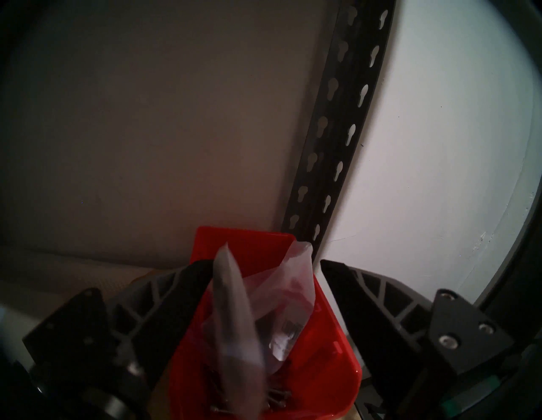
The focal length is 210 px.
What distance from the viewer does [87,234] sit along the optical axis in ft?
0.702

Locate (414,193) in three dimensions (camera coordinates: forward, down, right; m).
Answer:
(0.307, -0.025, 0.232)

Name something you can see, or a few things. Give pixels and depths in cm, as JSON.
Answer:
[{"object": "red case", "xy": [331, 381], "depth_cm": 11.7}]

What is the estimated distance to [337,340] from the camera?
12.3 centimetres

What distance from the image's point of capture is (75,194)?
0.630ft

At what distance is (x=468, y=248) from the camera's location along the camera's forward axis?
17.69 inches

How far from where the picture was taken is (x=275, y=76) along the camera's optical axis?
19.0cm

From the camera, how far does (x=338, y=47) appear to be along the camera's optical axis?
6.96 inches

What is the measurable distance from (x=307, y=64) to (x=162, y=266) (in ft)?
0.944

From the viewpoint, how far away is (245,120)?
204 mm

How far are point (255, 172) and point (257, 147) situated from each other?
1.07 inches

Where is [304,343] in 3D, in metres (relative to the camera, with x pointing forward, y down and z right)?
(0.155, 0.107, 0.028)

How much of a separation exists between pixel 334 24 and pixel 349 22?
16 mm

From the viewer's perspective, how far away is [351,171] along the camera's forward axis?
0.262m

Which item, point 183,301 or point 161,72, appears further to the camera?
point 161,72

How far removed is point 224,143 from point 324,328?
188mm

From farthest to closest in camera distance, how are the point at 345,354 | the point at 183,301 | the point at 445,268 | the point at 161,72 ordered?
the point at 445,268
the point at 161,72
the point at 345,354
the point at 183,301

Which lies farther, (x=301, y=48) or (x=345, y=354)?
(x=301, y=48)
